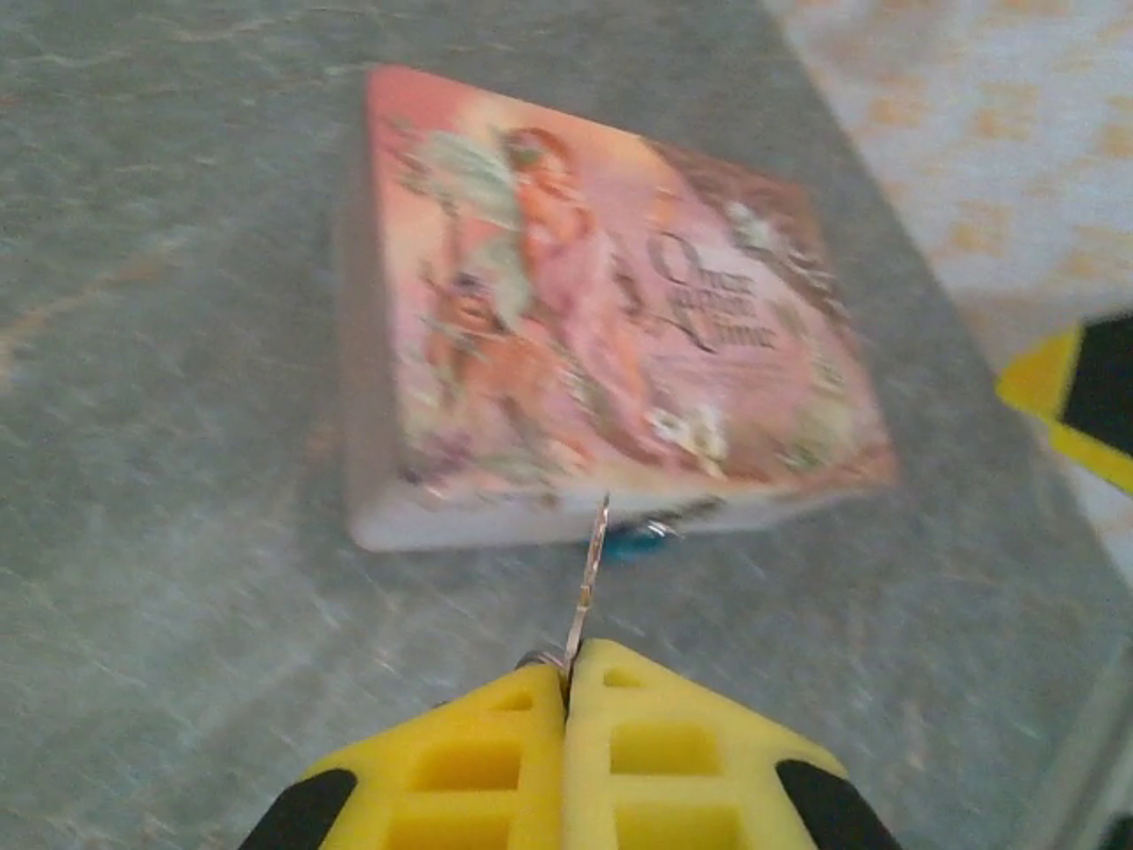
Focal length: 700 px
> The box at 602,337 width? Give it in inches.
9.8
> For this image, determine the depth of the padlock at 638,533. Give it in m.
0.297
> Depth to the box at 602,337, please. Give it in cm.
27.1
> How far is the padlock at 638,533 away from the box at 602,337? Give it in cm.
8.6
